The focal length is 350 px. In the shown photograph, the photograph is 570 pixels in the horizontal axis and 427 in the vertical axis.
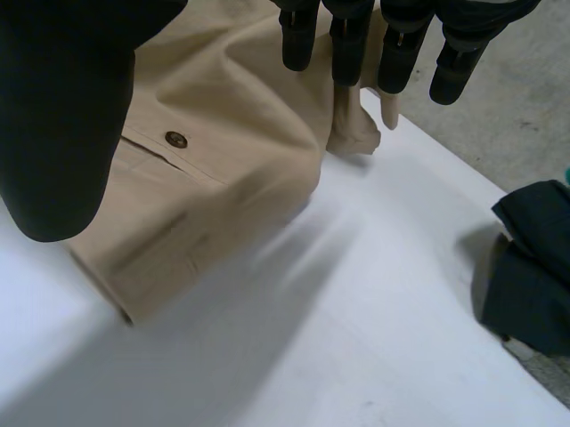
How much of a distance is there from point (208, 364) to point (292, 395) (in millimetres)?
48

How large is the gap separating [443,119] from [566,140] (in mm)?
192

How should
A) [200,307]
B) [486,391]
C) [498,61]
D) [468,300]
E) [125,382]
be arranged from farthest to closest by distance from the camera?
[498,61], [468,300], [486,391], [200,307], [125,382]

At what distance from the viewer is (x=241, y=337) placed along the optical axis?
0.651 ft

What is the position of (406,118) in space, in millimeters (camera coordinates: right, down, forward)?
(240, -177, 674)

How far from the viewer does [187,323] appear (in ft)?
0.62

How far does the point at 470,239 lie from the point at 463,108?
1.052ft

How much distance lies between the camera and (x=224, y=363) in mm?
185

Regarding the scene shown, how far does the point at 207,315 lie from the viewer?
19.8 cm

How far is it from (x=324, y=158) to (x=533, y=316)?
0.770 ft

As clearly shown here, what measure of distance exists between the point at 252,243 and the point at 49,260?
122mm

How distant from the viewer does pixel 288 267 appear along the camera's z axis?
250mm

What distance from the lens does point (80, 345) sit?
0.16 m

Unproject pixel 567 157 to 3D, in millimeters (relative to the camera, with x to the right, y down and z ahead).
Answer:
(477, -90, 580)

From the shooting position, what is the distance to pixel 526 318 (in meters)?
0.28

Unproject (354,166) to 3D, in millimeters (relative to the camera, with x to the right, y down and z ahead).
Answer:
(85, -51, 407)

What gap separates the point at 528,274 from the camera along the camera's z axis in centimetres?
28.7

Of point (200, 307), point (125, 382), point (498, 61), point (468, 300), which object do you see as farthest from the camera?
point (498, 61)

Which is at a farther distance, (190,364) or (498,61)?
(498,61)

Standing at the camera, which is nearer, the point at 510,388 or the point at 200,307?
the point at 200,307

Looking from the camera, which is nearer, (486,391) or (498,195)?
(486,391)

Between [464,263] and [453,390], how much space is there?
0.527 feet

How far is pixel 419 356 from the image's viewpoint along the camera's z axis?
0.813 feet
